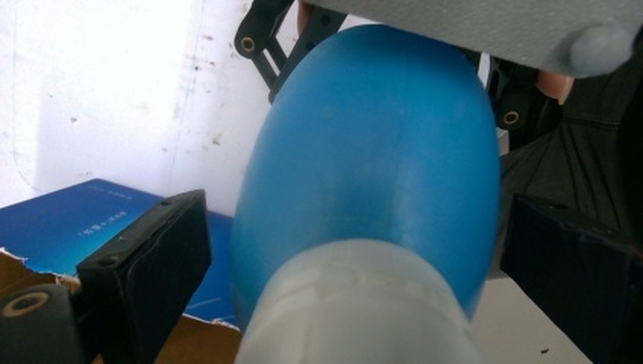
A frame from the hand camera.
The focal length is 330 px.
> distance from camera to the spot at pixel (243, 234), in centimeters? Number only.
6.1
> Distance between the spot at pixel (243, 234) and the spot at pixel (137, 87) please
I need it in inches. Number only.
13.6
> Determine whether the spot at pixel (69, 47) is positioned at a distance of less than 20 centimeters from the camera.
Nope
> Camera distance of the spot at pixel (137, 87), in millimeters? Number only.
339
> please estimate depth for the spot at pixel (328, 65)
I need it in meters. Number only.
0.060
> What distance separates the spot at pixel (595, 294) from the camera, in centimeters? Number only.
7.7
